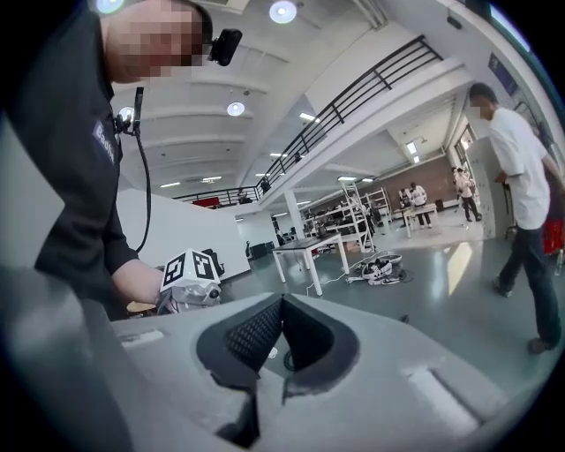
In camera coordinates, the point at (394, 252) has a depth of 2.20 metres.
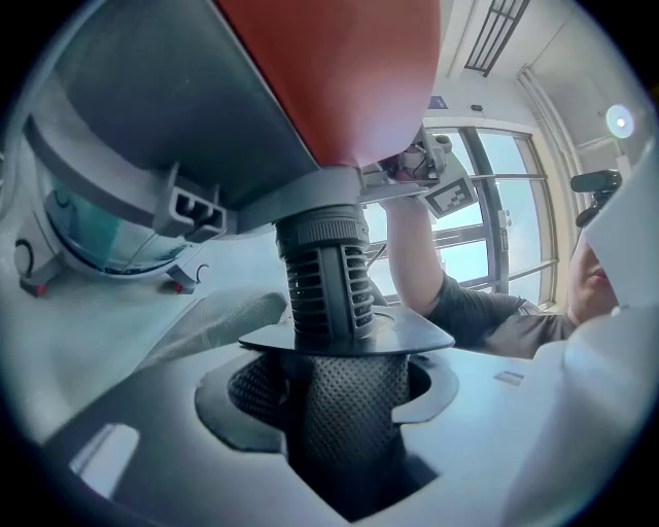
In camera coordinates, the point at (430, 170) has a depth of 0.15 metres.
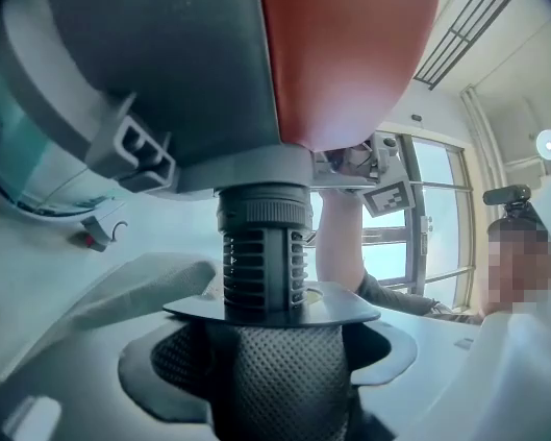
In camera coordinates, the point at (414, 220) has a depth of 2.16 metres.
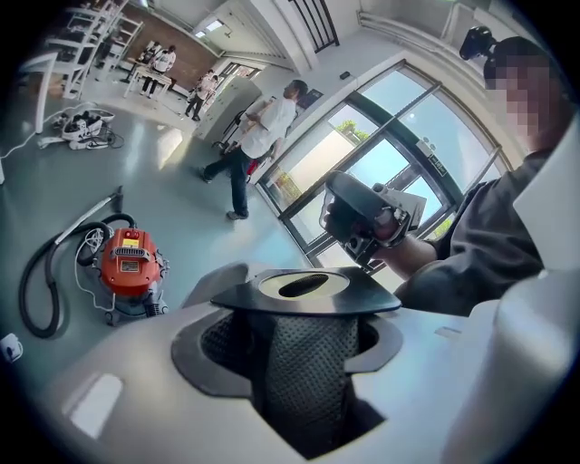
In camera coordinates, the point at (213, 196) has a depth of 1.57 metres.
